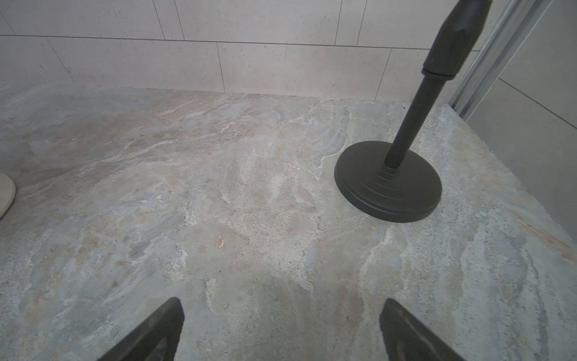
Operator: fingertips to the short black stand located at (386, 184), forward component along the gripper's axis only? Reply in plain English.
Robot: 140 mm in the pointing direction.
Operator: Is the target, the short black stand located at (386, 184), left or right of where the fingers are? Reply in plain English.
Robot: Right, I think.
